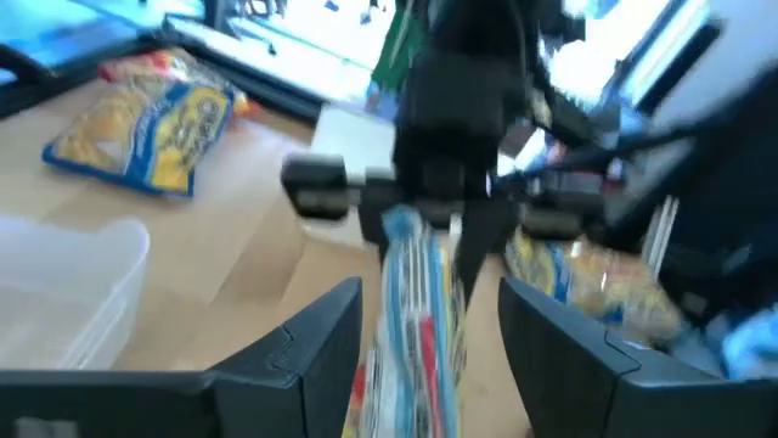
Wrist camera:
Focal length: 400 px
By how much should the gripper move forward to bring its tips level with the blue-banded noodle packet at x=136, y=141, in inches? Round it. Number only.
10

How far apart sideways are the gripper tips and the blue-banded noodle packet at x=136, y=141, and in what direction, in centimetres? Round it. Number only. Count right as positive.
-24

